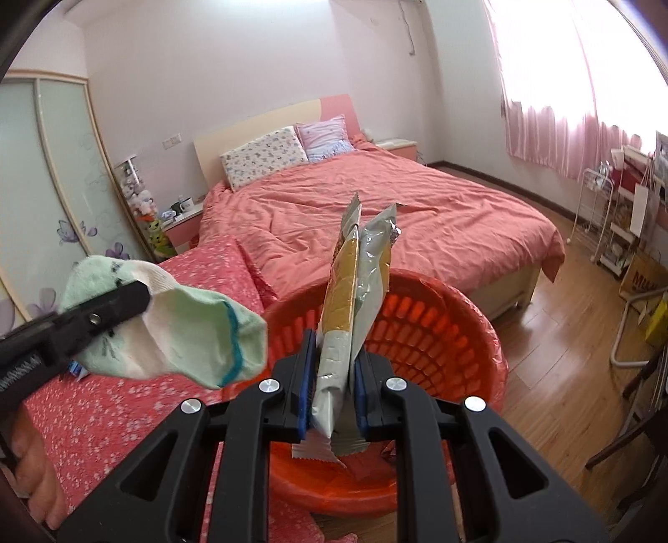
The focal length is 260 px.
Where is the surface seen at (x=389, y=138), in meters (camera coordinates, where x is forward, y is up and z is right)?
(2.397, 1.398, 0.575)

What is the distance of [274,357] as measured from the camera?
294mm

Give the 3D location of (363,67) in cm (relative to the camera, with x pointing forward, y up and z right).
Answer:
(191.3, 199.1, 27.9)

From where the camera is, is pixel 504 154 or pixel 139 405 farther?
pixel 504 154

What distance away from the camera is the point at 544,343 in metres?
0.767

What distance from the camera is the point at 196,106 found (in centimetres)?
162.5

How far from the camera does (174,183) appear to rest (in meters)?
1.886

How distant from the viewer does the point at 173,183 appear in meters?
1.878

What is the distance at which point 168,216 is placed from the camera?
1.752 m

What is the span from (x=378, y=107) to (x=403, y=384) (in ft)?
9.018

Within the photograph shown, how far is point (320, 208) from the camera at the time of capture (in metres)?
1.166

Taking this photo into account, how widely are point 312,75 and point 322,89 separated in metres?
0.169

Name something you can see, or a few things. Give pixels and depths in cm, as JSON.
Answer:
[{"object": "orange basket", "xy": [439, 334], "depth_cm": 28.3}]

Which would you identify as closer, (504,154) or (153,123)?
(153,123)

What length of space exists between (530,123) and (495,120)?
0.432 m

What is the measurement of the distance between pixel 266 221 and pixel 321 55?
1.848 m

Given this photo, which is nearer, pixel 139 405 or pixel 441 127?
pixel 139 405

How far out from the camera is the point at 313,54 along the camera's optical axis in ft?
5.622
